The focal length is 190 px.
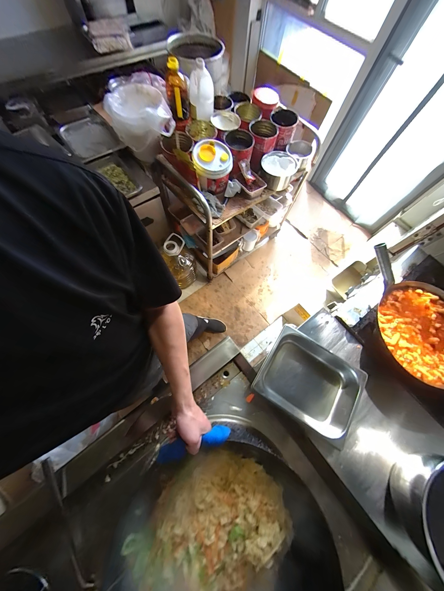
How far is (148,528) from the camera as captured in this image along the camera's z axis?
47.2 centimetres

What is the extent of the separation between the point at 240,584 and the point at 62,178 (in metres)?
0.865

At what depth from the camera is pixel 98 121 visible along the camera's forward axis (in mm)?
1110

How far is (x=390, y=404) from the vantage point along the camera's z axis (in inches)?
28.41

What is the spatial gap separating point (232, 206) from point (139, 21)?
1590 millimetres

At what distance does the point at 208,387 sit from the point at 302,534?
42.9 centimetres

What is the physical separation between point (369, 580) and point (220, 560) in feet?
1.591

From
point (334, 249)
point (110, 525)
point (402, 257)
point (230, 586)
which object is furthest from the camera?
point (334, 249)

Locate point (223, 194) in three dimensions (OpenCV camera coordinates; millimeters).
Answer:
(10, -591, 1113)

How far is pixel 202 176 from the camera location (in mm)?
1013

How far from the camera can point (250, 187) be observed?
1.093 meters

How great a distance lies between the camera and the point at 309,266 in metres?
1.826

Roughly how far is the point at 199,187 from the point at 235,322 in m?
1.090

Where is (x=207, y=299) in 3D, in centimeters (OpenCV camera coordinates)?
(-13.8, 3.8, 181.6)

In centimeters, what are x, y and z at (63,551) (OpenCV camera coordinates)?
(-50.2, 80.9, 60.1)

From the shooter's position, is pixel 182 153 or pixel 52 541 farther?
pixel 182 153

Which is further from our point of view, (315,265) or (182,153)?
(315,265)

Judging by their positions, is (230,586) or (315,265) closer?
(230,586)

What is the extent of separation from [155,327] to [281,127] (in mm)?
1244

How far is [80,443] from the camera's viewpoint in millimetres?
1042

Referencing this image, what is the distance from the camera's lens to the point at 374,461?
2.177 feet

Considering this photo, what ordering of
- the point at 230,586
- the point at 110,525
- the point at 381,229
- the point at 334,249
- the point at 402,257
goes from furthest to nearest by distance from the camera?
the point at 334,249, the point at 381,229, the point at 402,257, the point at 110,525, the point at 230,586

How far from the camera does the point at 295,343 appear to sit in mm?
752
